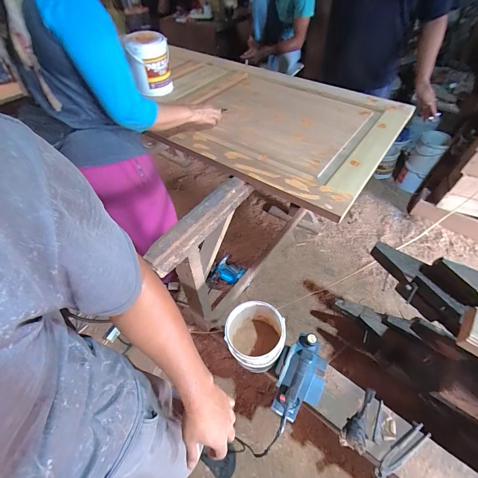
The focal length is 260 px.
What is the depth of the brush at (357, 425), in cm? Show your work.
Opposite edges: (370, 388), (358, 454)
Real size across the line of sight ≈ 21.3 cm
Size in the image = √((370 - 358)² + (454 - 388)²) = 67 px
Depth = focal length × real size / size in the image = 260 × 21.3 / 67 = 82.7 cm
